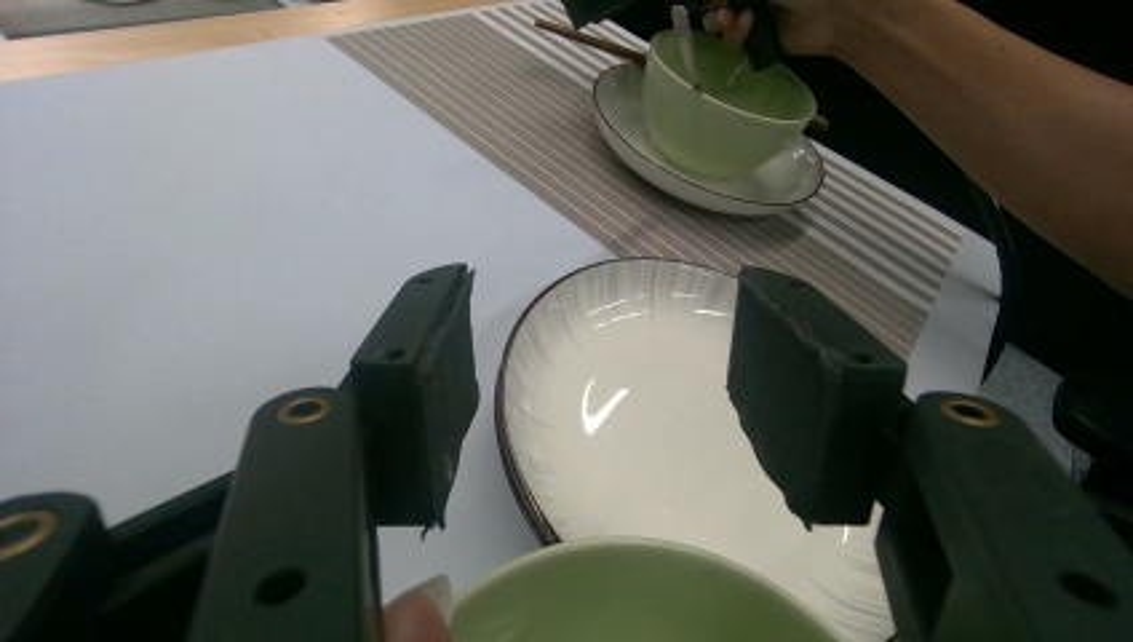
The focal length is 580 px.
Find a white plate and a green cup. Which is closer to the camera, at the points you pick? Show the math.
White plate: at (784, 180), depth ~ 42.1 cm
Green cup: at (607, 589), depth ~ 13.3 cm
Depths: 13.3 < 42.1
Closer to the camera: green cup
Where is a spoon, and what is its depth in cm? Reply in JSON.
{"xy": [682, 25], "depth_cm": 39.8}
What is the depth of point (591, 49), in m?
0.541
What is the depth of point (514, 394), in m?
0.221
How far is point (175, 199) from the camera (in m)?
0.283
